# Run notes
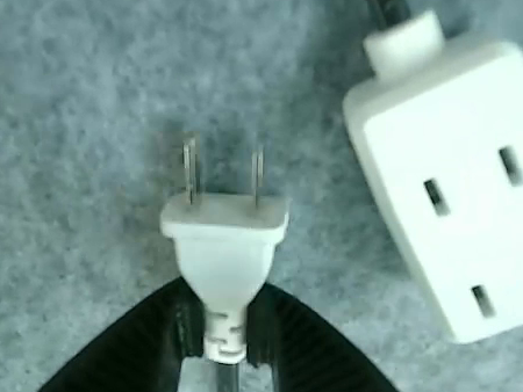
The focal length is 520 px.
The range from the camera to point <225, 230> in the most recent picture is 0.10 m.
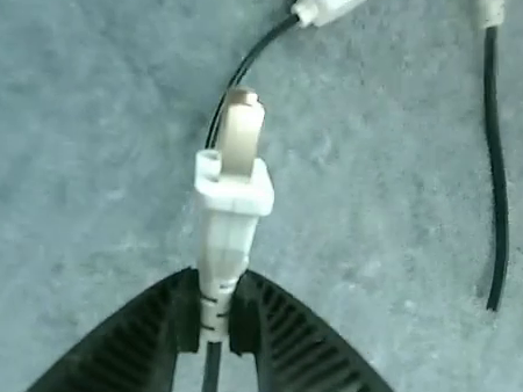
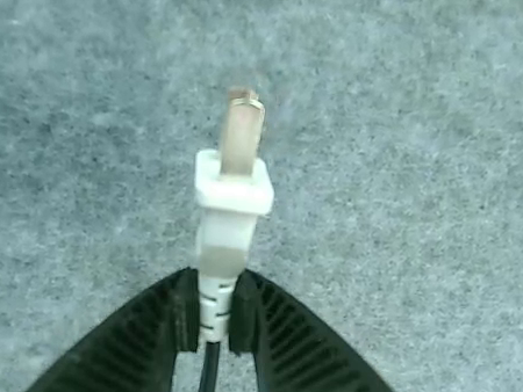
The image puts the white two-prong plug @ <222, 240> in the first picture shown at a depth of 0.10 m.
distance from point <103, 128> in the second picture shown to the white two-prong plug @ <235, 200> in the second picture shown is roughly 0.12 m
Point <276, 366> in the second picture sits 0.10 m from the camera.
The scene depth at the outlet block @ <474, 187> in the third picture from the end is 0.09 m.
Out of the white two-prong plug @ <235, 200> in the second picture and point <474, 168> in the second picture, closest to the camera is the white two-prong plug @ <235, 200> in the second picture.
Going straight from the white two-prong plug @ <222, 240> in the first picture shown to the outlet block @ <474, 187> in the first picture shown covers 0.05 m.
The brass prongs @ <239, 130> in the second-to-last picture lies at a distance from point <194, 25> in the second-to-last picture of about 0.13 m.
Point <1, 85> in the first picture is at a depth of 0.10 m.
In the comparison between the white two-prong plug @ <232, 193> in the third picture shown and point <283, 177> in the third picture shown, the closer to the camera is the white two-prong plug @ <232, 193> in the third picture shown.
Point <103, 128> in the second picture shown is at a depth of 0.21 m.
